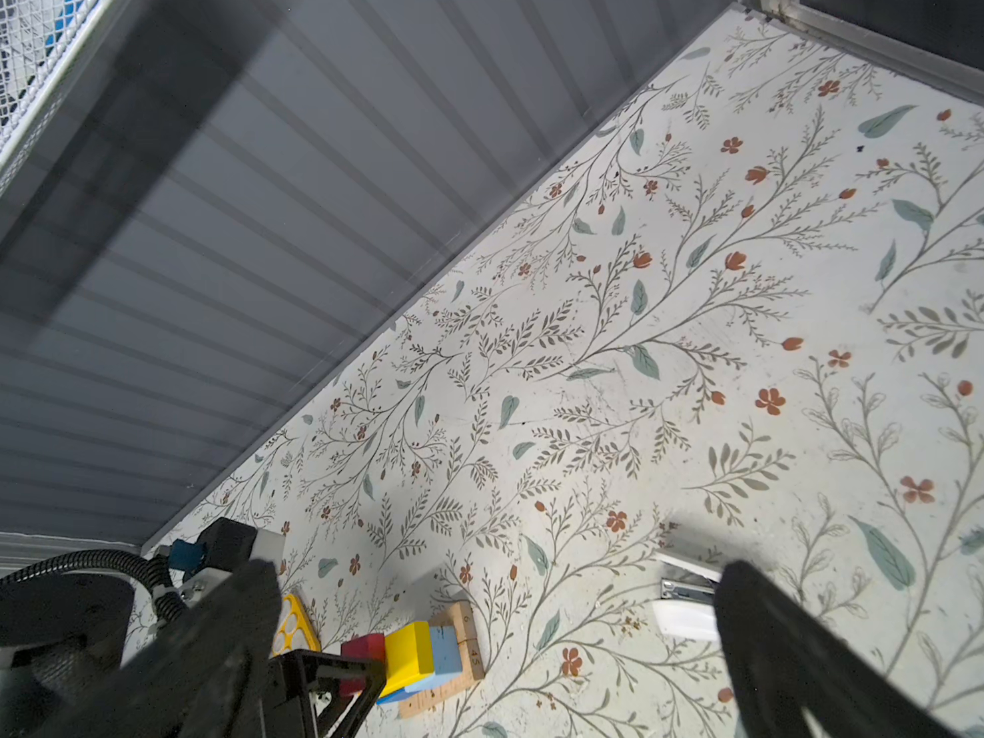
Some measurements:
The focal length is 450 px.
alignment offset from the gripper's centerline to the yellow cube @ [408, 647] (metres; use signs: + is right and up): [-0.060, -0.235]
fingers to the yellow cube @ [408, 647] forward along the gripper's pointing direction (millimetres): 122
